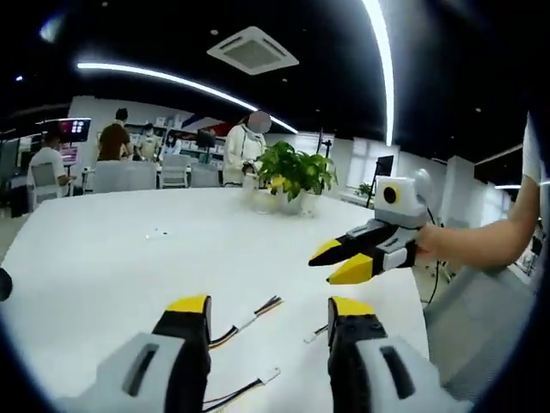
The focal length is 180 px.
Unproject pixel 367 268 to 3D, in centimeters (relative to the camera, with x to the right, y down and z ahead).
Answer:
(10.1, 5.8, 16.8)

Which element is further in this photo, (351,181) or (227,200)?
(351,181)

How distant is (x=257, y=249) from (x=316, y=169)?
0.472 m

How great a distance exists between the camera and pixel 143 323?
0.476 feet

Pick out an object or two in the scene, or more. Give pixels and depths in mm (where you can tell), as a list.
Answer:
- leafy green plant (296, 170): 744 mm
- white tabletop (112, 267)
- small pale JST connector (247, 323): 196 mm
- clear pot (288, 203)

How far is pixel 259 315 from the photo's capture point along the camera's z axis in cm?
21.9

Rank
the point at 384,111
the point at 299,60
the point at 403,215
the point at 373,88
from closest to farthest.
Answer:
the point at 403,215 → the point at 299,60 → the point at 373,88 → the point at 384,111

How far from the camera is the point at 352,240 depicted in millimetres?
211

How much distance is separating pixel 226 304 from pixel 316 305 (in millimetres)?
138

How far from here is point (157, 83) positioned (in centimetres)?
292.3

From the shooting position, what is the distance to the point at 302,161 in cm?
74.5

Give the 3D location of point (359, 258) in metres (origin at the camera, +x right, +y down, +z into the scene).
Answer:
(0.091, 0.047, 0.172)

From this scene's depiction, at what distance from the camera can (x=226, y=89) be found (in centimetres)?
335.8

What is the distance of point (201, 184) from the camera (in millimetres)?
2637

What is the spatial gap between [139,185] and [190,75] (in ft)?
10.630

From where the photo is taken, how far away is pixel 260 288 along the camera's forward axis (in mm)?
281

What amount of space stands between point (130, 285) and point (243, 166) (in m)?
1.385

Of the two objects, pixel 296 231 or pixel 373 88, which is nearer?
pixel 296 231
